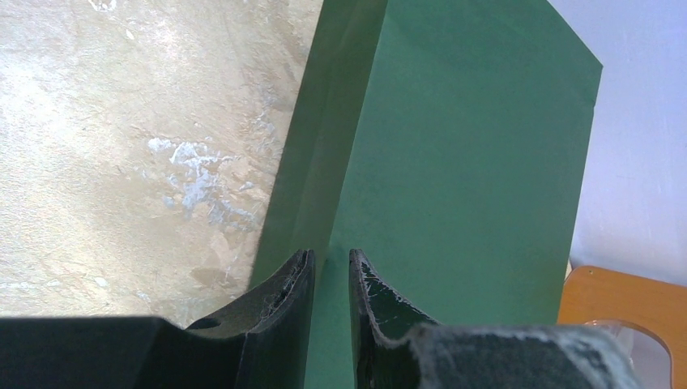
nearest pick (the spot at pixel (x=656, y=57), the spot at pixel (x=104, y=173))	the spot at pixel (x=104, y=173)
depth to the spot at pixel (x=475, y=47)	0.204 m
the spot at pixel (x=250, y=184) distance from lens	0.225 m
